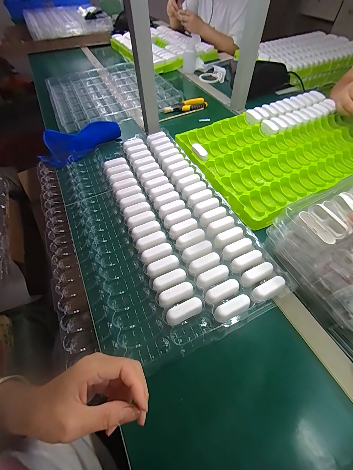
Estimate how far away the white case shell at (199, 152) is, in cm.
56.0
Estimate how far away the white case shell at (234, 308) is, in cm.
33.9
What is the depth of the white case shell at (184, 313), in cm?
33.8
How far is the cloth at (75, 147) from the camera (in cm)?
62.4
